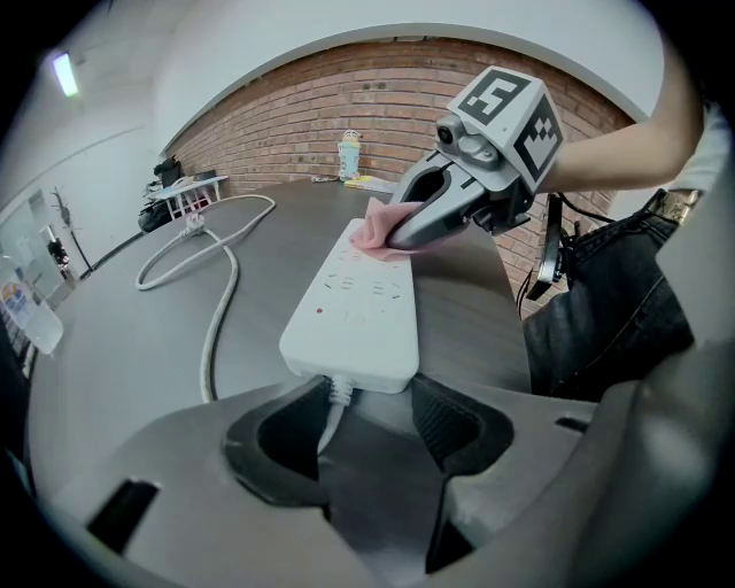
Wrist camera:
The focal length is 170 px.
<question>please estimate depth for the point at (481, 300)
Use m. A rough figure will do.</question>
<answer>Roughly 0.19 m.</answer>
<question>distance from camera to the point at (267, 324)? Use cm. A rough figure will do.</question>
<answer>Roughly 14 cm.</answer>
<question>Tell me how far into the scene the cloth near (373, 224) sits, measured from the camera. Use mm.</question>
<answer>Roughly 150 mm.</answer>
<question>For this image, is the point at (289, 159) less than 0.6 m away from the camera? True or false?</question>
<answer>False.</answer>
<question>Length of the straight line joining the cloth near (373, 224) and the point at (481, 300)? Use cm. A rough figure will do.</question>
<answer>Roughly 15 cm.</answer>
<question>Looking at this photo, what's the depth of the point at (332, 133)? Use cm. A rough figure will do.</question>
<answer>Roughly 71 cm.</answer>
